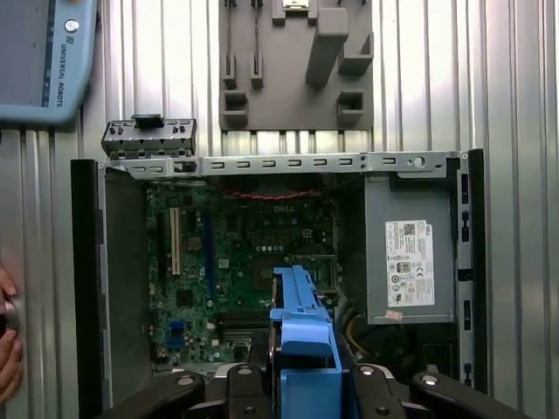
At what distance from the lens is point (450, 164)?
30.1cm

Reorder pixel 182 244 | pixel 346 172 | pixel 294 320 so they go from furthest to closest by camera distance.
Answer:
pixel 182 244
pixel 346 172
pixel 294 320

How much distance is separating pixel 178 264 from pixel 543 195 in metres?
0.50

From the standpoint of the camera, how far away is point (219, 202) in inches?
17.82

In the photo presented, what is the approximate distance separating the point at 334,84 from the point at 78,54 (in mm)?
333

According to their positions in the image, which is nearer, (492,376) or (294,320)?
(294,320)

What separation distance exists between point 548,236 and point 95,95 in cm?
65.5

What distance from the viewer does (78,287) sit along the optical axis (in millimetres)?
297

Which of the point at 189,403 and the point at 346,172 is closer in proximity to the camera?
the point at 189,403

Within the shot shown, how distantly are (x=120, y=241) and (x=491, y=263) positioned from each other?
18.58 inches

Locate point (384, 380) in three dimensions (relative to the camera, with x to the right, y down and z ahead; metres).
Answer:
(0.032, 0.051, 0.106)

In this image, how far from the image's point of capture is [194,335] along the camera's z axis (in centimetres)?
45.3

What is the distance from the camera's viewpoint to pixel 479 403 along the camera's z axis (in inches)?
3.71

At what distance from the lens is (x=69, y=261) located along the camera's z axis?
47.3cm

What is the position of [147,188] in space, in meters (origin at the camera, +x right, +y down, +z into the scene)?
(-0.173, -0.033, 0.451)

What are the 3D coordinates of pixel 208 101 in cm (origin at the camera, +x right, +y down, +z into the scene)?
(-9.8, -15.4, 47.2)

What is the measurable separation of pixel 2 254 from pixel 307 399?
53.2 centimetres

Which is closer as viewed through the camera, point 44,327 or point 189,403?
point 189,403

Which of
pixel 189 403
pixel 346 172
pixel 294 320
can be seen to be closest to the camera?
pixel 189 403

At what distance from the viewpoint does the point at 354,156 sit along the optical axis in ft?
0.97

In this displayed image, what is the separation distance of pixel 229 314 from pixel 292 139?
24.8cm

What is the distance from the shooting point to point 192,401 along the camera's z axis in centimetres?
9.8

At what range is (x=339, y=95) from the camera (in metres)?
0.44
